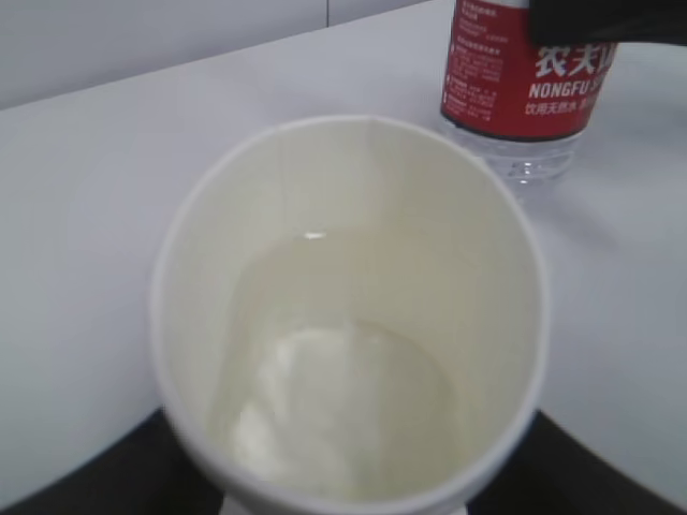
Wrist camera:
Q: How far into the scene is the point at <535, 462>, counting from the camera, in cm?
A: 7.9
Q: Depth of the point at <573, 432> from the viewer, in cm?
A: 16.8
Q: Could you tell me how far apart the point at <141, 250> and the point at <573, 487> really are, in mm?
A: 200
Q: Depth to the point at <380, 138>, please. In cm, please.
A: 11.9
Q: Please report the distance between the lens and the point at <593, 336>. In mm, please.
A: 201
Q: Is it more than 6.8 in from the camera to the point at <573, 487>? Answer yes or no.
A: no
